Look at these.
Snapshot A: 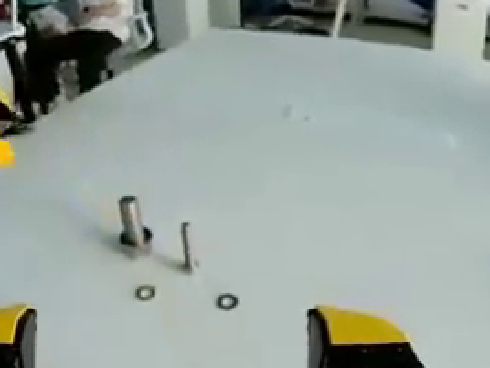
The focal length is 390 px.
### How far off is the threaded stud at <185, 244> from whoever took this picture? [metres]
Approx. 0.35 meters.

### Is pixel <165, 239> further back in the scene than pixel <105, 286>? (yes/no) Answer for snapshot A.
Yes.

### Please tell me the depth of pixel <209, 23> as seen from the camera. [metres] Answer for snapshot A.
Approx. 3.72 meters.

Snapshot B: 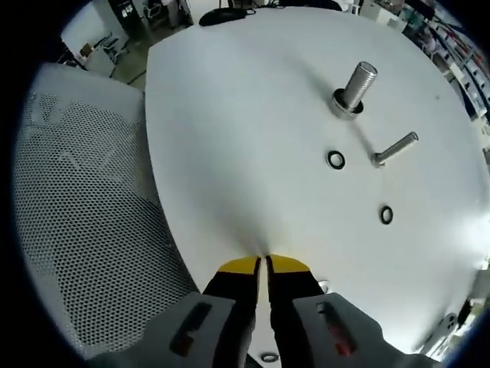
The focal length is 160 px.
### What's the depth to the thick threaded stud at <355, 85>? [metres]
Approx. 0.10 meters.

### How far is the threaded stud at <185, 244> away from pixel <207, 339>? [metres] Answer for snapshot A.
Approx. 0.09 meters.

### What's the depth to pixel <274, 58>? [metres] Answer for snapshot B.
Approx. 0.17 meters.

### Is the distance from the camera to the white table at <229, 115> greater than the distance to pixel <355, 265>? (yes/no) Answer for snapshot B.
Yes.

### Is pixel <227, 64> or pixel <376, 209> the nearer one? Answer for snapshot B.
Pixel <376, 209>.

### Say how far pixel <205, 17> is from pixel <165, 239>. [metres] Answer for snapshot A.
Approx. 3.65 meters.

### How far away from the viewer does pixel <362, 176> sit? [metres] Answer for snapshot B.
Approx. 0.13 meters.

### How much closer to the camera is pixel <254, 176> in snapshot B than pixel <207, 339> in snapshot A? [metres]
0.18 meters.

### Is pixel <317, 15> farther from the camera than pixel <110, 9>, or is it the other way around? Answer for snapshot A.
Pixel <317, 15>.

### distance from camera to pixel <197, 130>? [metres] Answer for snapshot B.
Approx. 0.15 meters.

